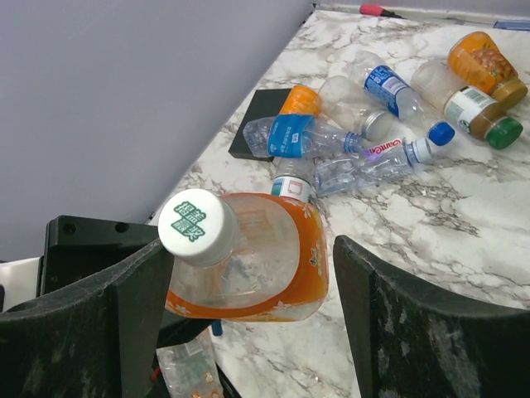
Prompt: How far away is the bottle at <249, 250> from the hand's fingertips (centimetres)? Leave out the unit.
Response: 1.1

